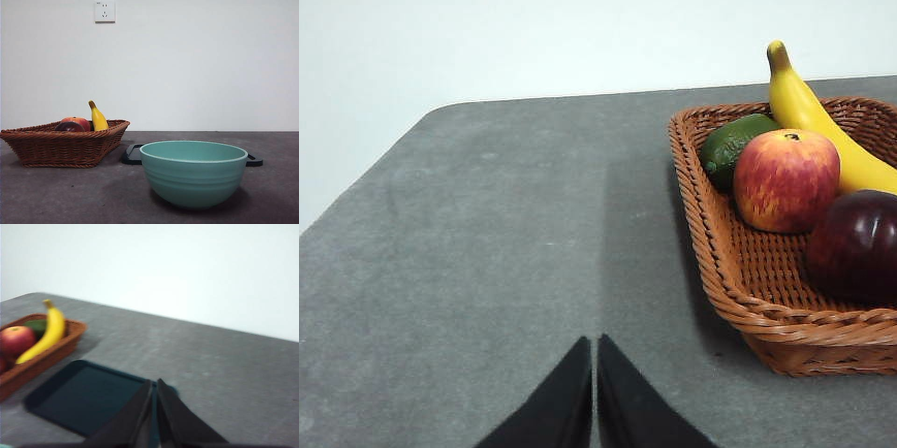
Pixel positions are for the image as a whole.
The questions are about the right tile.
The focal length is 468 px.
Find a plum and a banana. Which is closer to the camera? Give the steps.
Plum: at (866, 246), depth ≈ 24.3 cm
Banana: at (821, 123), depth ≈ 36.7 cm
Comparison: 24.3 < 36.7
Answer: plum
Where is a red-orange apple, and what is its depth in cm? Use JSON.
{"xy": [785, 179], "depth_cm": 30.8}
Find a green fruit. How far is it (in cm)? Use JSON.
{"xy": [735, 143], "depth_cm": 36.8}
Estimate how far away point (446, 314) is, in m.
0.31
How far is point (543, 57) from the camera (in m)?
0.68
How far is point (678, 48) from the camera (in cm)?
66.7
